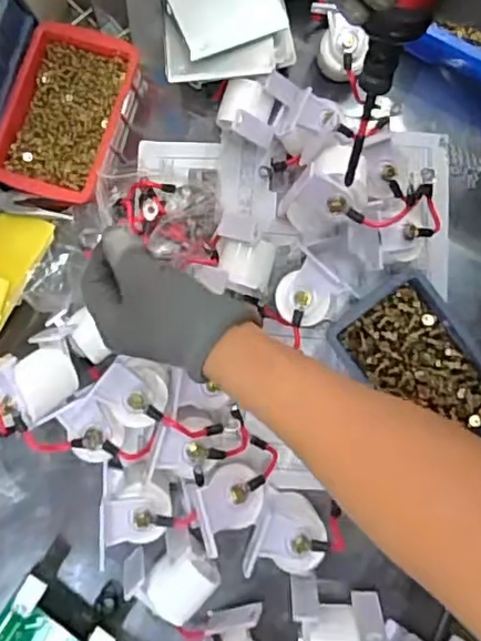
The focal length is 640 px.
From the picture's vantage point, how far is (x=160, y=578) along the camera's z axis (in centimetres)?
55.6

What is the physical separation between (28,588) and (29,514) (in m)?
0.06

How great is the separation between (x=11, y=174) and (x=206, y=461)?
28.7 cm

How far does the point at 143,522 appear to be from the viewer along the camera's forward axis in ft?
1.75

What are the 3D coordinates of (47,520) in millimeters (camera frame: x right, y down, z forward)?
(-165, 162, 600)

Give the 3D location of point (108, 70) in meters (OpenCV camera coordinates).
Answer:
(-0.120, -0.226, 0.546)

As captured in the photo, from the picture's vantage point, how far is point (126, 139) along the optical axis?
585 millimetres

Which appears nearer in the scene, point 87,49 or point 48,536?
point 87,49

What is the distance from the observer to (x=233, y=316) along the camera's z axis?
1.384 feet

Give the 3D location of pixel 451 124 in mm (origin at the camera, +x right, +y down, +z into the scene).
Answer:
(196, -182, 571)

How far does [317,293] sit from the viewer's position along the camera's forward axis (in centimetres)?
52.7

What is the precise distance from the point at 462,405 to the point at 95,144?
382 millimetres

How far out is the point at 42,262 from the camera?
0.55 metres

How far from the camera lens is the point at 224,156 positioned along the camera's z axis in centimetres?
57.8

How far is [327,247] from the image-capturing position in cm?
57.1

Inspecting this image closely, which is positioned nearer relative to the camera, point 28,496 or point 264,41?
point 264,41

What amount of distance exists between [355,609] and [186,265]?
0.29 meters

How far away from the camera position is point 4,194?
54.2 cm

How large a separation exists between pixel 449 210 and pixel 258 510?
298 mm
